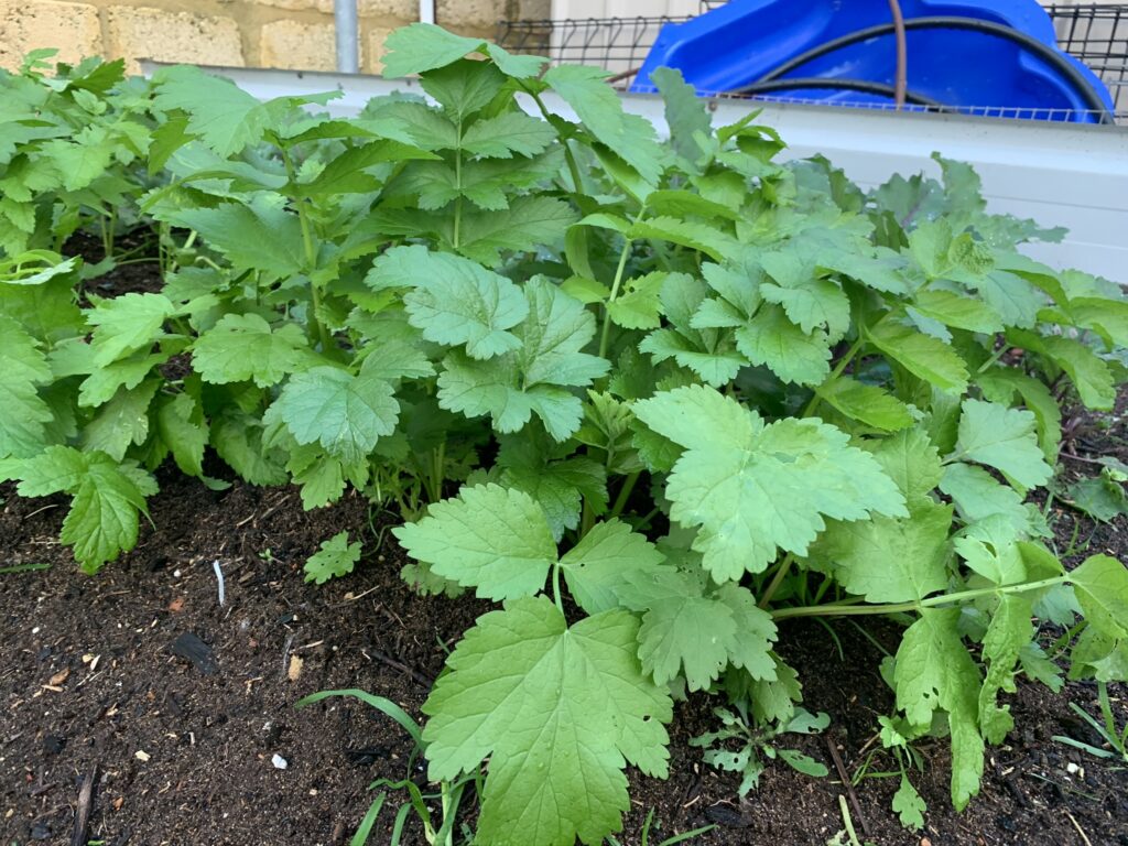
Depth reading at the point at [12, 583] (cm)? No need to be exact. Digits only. 63
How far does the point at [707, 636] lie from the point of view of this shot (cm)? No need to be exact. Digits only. 48
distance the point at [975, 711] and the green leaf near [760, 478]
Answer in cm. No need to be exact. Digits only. 17
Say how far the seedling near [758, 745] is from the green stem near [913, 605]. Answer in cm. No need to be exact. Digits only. 12
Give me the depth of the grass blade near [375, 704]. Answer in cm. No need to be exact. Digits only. 53
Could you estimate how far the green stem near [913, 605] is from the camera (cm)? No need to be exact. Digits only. 51
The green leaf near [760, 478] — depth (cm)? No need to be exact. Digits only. 46
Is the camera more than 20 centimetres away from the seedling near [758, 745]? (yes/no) yes
